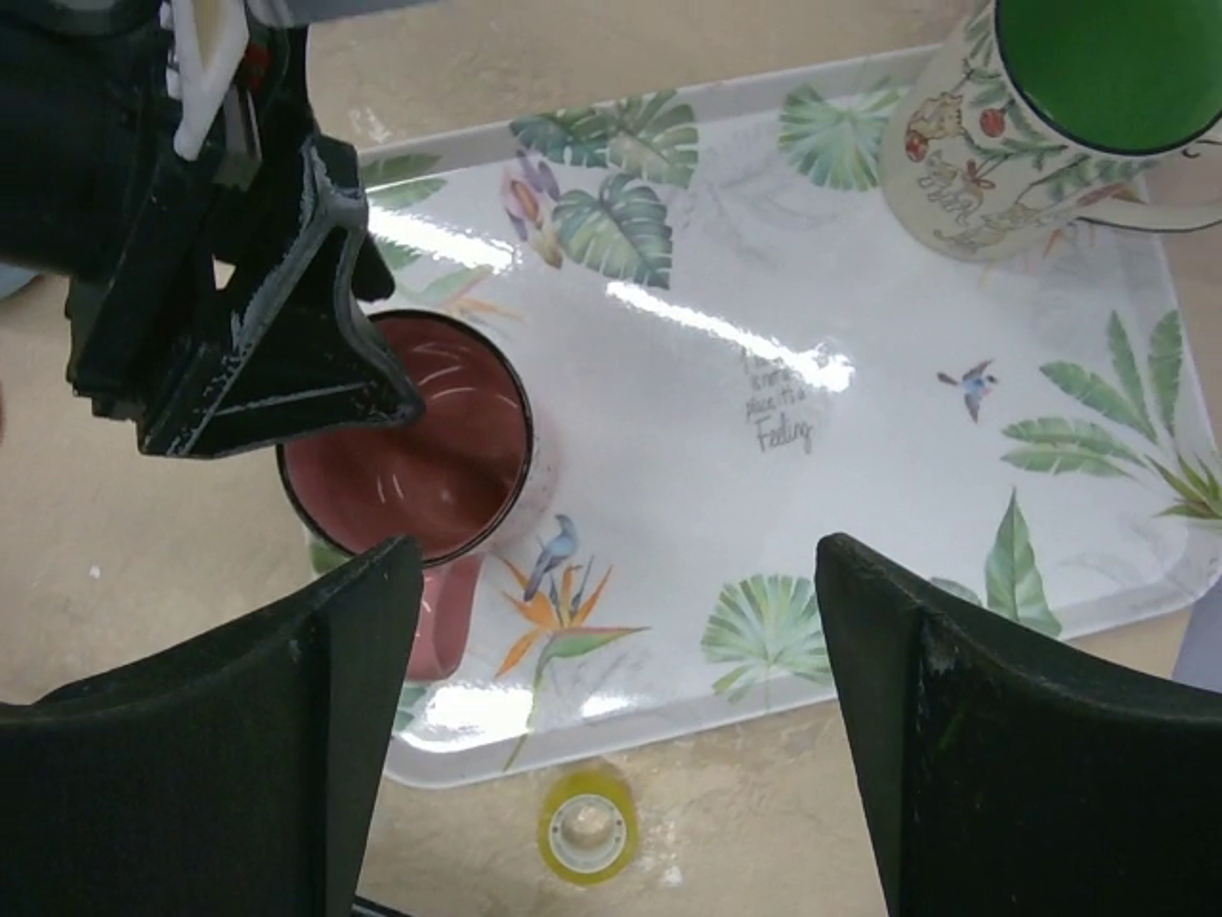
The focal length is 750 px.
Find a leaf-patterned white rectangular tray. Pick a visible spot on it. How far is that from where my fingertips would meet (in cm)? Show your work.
Where the fingertips would meet: at (618, 548), depth ~ 15.0 cm
Leaf-patterned white rectangular tray: at (760, 373), depth ~ 37.6 cm
Ahead = object depth - fingertip depth = 37.6 - 15.0 = 22.6 cm
Right of the fingertips ~ 7.0 cm
Down from the fingertips ~ -6.3 cm
Total distance = sqrt(ahead**2 + right**2 + down**2) = sqrt(22.6**2 + 7.0**2 + (-6.3)**2) = 24.5 cm
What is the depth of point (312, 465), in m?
0.261
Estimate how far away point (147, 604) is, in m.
0.361
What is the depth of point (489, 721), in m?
0.361
